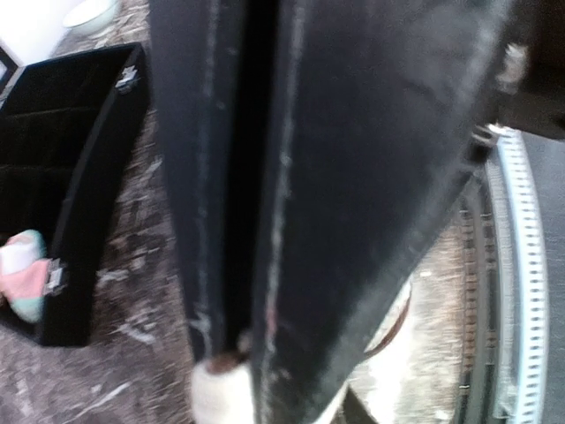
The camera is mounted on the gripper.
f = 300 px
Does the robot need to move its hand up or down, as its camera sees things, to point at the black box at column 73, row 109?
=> Up.
